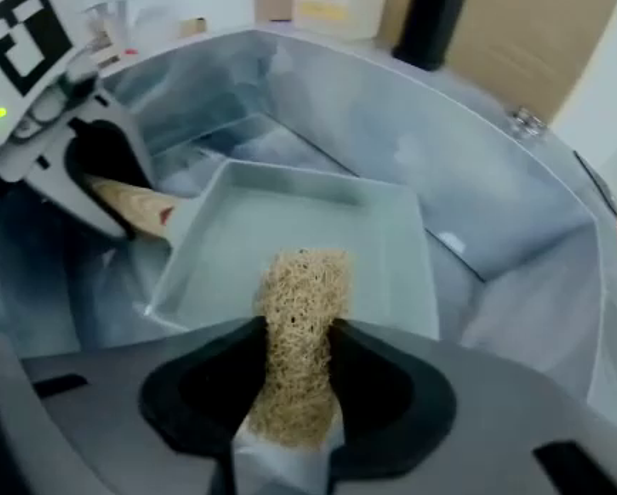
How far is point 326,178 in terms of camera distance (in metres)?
0.203

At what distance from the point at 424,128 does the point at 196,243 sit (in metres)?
0.219

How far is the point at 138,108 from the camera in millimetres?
180

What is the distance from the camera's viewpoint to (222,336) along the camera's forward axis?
7.6cm

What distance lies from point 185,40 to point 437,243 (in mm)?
390

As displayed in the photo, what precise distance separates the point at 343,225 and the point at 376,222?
3.7 cm

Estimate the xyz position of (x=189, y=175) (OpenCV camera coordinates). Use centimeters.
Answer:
(-14.6, -8.5, 23.2)

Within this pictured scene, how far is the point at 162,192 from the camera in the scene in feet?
0.710

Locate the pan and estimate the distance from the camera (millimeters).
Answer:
[319, 236], 208 millimeters

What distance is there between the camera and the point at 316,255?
4.26 inches

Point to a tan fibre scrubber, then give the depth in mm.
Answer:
(304, 316), 100 mm

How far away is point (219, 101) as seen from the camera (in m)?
0.250

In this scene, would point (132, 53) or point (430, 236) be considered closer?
point (430, 236)

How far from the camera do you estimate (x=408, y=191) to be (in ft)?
0.659

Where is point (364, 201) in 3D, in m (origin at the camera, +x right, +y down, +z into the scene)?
(0.060, -0.048, 0.219)

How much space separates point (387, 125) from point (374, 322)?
17.6 centimetres

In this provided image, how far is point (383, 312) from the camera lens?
17.7 cm

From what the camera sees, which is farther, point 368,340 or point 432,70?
point 432,70

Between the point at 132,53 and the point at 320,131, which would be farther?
the point at 132,53
